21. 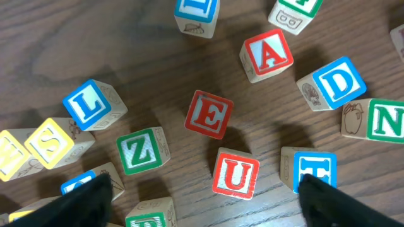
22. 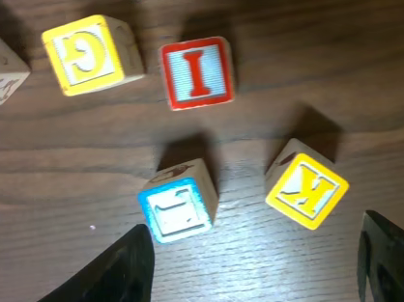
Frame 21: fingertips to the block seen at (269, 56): 106 millimetres.
